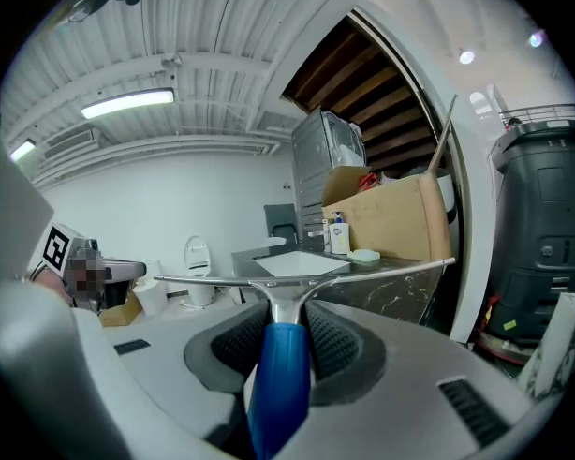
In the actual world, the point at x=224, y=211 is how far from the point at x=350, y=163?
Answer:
The estimated distance from the point at x=350, y=163 to the point at x=224, y=211 is 7.2 ft.
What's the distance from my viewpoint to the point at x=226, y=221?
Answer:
The camera is separated from the point at x=226, y=221 by 8.0 ft.
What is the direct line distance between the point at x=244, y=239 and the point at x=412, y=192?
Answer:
The point at x=244, y=239 and the point at x=412, y=192 sit about 8.3 ft from each other.
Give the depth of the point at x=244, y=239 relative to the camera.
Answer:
The picture puts the point at x=244, y=239 at a depth of 8.5 ft.
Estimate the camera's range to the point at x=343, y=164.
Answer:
The distance from the camera to the point at x=343, y=164 is 3.5 ft.
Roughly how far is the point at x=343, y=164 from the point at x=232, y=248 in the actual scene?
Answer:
The point at x=343, y=164 and the point at x=232, y=248 sit about 7.2 ft from each other.
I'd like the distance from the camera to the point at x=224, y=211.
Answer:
From the viewpoint of this photo, the point at x=224, y=211 is 8.0 ft away.
